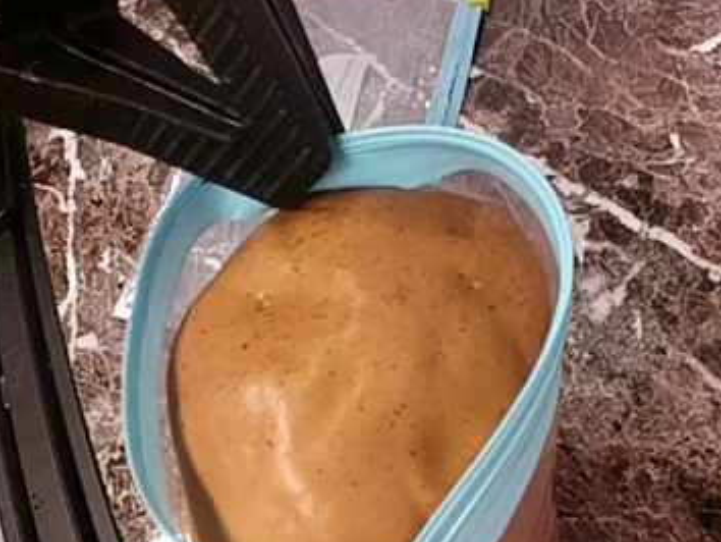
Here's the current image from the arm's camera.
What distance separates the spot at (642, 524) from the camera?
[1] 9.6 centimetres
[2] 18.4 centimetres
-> [2]
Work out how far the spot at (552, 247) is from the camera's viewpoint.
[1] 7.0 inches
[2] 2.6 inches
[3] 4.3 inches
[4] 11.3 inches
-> [3]
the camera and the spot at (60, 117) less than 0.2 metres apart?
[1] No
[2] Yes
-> [2]
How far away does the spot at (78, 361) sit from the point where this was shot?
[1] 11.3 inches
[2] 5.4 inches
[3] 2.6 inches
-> [1]
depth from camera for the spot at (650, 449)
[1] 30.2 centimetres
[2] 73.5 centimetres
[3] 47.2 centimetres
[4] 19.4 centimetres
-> [4]
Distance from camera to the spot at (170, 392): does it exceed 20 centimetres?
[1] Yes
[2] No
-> [2]
